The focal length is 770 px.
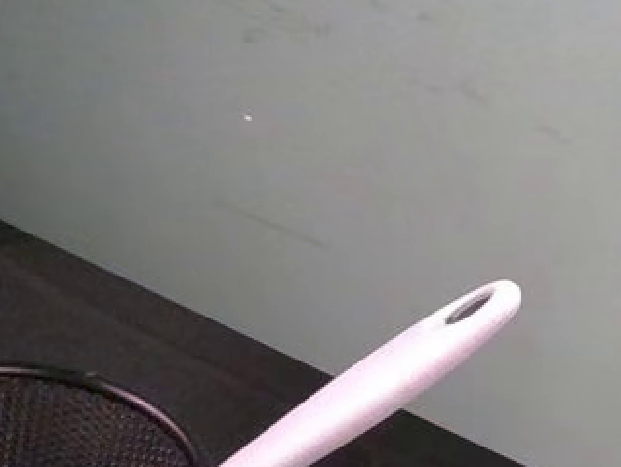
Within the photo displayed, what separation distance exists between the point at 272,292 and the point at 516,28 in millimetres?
341

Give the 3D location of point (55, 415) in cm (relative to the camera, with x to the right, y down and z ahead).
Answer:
(-6.8, 4.9, 20.6)

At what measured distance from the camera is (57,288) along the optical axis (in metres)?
0.438

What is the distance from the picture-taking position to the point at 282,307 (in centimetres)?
79.1

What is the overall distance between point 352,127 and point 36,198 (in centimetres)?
37.6

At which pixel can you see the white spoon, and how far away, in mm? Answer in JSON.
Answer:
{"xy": [327, 423], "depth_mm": 149}

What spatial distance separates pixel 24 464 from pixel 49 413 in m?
0.016

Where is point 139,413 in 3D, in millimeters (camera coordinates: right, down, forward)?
(-45, 48, 203)

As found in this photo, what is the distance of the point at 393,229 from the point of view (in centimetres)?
72.7

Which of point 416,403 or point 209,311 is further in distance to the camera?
point 209,311

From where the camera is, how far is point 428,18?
67.2 cm

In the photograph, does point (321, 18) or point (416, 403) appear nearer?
point (321, 18)

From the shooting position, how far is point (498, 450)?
0.740m

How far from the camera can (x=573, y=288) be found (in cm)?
67.8

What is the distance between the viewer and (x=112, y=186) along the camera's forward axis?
2.727 ft

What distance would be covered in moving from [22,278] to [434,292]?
40.1cm

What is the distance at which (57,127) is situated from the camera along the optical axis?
0.839 m

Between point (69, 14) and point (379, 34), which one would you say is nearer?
point (379, 34)
